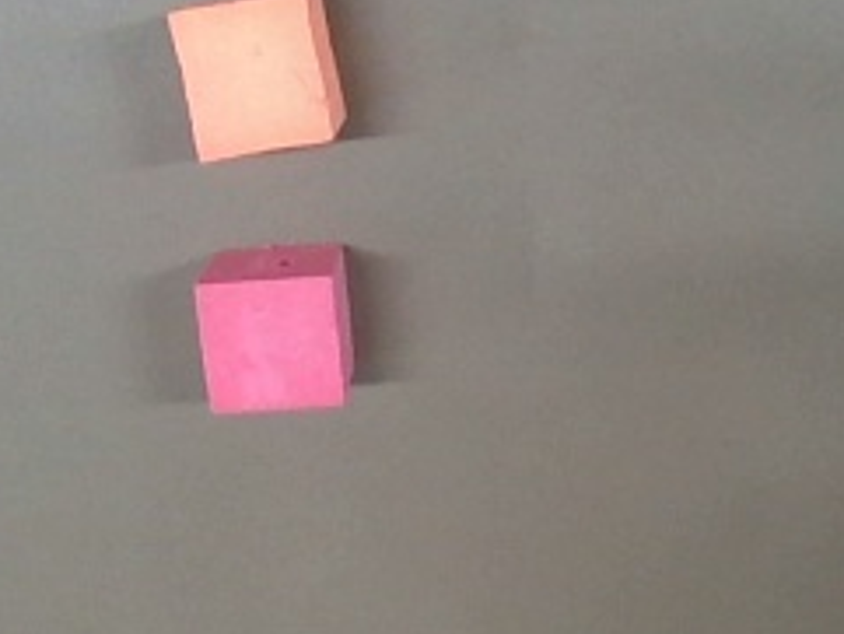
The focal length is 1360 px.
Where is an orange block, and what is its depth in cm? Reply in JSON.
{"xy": [257, 61], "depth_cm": 55.8}
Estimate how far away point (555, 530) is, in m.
0.669
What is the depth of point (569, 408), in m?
0.654
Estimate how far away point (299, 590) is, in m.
0.678
